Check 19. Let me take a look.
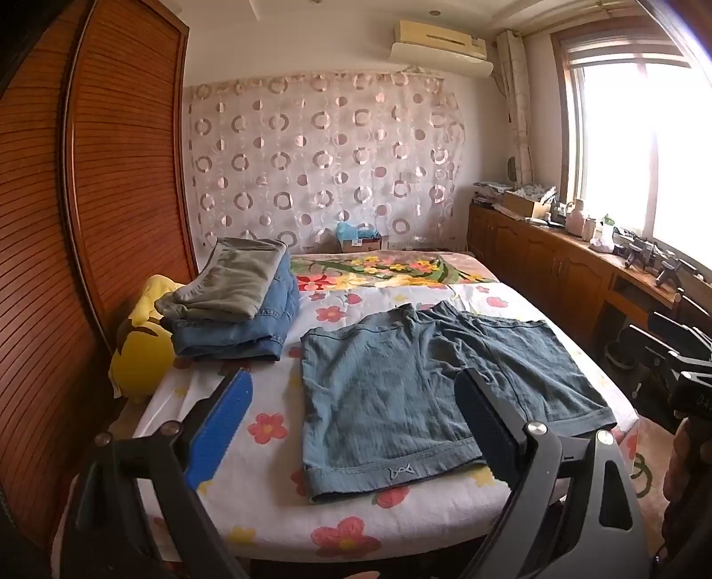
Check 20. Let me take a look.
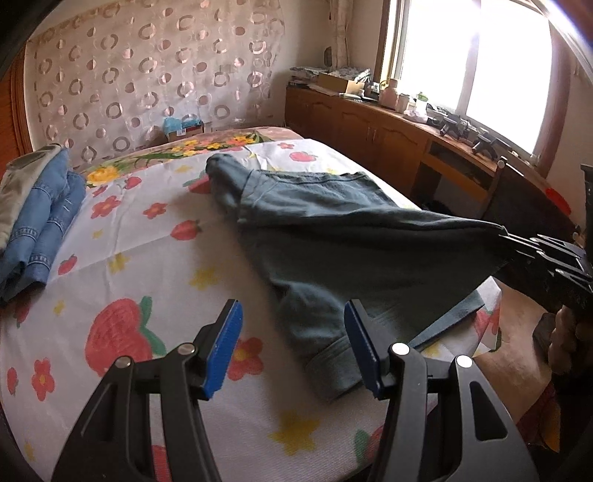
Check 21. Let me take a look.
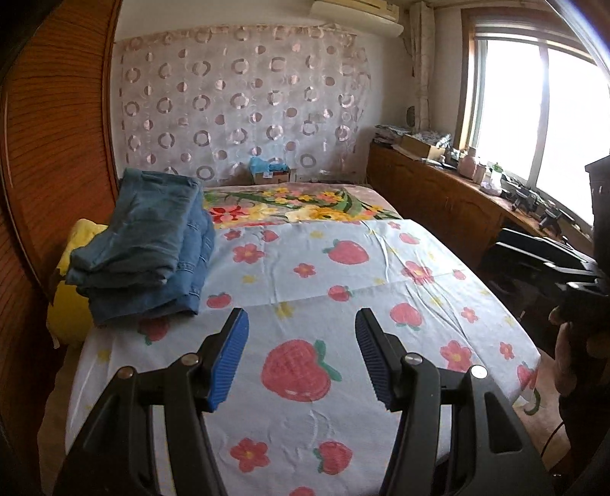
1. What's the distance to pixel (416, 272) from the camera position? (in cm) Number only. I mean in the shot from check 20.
17
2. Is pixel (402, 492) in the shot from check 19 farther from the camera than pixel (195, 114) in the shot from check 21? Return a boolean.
False
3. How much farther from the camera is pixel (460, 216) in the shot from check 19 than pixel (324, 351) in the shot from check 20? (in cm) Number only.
208
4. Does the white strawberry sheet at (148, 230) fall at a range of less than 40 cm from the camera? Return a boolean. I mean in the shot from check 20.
True
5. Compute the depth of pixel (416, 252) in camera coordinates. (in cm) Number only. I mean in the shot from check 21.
44
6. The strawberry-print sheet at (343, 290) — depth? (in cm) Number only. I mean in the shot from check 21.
34
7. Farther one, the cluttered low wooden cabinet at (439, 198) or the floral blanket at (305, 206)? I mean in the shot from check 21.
cluttered low wooden cabinet
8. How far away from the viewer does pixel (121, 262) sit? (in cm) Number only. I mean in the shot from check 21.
19
